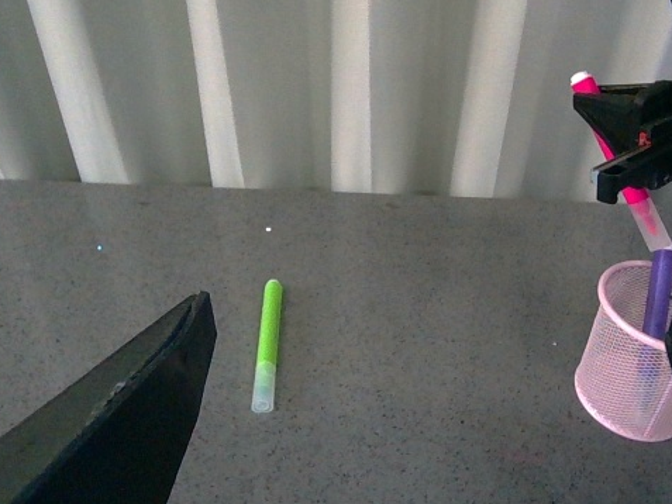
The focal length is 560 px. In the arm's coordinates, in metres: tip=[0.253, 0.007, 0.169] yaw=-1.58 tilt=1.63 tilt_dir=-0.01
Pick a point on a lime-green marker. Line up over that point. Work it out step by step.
Lime-green marker: pixel (266, 349)
Going straight down, the gripper lands: below the image
Error right in the image ≈ -0.094 m
Error up in the image ≈ 0.264 m
Image right, in the arm's axes = (cos(yaw), sin(yaw)) = (cos(-1.58), sin(-1.58)) = (-0.009, -1.000)
Image up, in the arm's axes = (-sin(yaw), cos(yaw)) = (1.000, -0.009)
Move = error right · image right + error up · image up = -0.094 · (-0.009, -1.000) + 0.264 · (1.000, -0.009) = (0.265, 0.092) m
New position = tip + move = (0.253, 0.007) + (0.265, 0.092) = (0.518, 0.099) m
Distance to move = √(0.265² + 0.092²) = 0.281 m
Already lined up (within 0.02 m)? 0.281 ≥ 0.02, so no
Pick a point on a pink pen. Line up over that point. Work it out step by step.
Pink pen: pixel (640, 202)
Going straight down, the gripper lands: below the image
Error right in the image ≈ 0.148 m
Error up in the image ≈ 0.219 m
Image right, in the arm's axes = (cos(yaw), sin(yaw)) = (cos(-1.58), sin(-1.58)) = (-0.009, -1.000)
Image up, in the arm's axes = (-sin(yaw), cos(yaw)) = (1.000, -0.009)
Move = error right · image right + error up · image up = 0.148 · (-0.009, -1.000) + 0.219 · (1.000, -0.009) = (0.218, -0.150) m
New position = tip + move = (0.253, 0.007) + (0.218, -0.150) = (0.471, -0.143) m
Distance to move = √(0.218² + (-0.150)²) = 0.265 m
Already lined up (within 0.02 m)? 0.265 ≥ 0.02, so no
